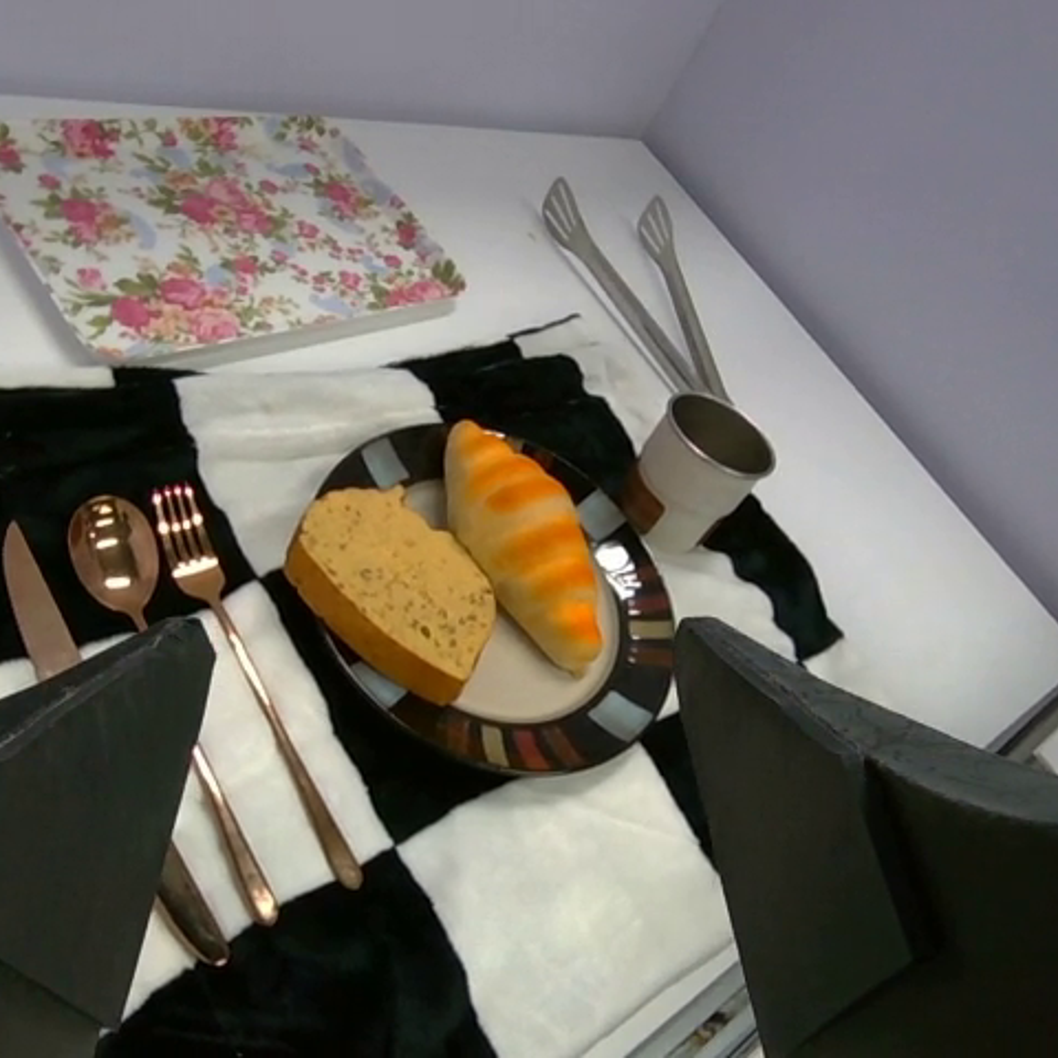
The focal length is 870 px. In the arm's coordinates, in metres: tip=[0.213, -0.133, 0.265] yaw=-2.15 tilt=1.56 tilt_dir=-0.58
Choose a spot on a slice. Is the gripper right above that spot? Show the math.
Slice: at (384, 578)
Spot straight below the gripper: (204, 955)
Offset right in the image ≈ 0.050 m
Offset up in the image ≈ 0.168 m
Image right, in the arm's axes = (cos(yaw), sin(yaw)) = (cos(-2.15), sin(-2.15)) = (-0.547, -0.837)
Image up, in the arm's axes = (-sin(yaw), cos(yaw)) = (0.837, -0.547)
Move = offset right × image right + offset up × image up = 0.050 × (-0.547, -0.837) + 0.168 × (0.837, -0.547) = (0.113, -0.134) m
Target = tip + move = (0.213, -0.133) + (0.113, -0.134) = (0.326, -0.267) m
Distance to move = √(0.113² + (-0.134)²) = 0.175 m
Lined up (within 0.02 m)? 0.175 ≥ 0.02, so no
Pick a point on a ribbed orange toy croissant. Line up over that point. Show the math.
Ribbed orange toy croissant: at (512, 516)
Spot straight below the gripper: (204, 955)
Offset right in the image ≈ 0.114 m
Offset up in the image ≈ 0.218 m
Image right, in the arm's axes = (cos(yaw), sin(yaw)) = (cos(-2.15), sin(-2.15)) = (-0.547, -0.837)
Image up, in the arm's axes = (-sin(yaw), cos(yaw)) = (0.837, -0.547)
Move = offset right × image right + offset up × image up = 0.114 × (-0.547, -0.837) + 0.218 × (0.837, -0.547) = (0.120, -0.215) m
Target = tip + move = (0.213, -0.133) + (0.120, -0.215) = (0.333, -0.348) m
Distance to move = √(0.120² + (-0.215)²) = 0.246 m
Already lined up (within 0.02 m)? 0.246 ≥ 0.02, so no
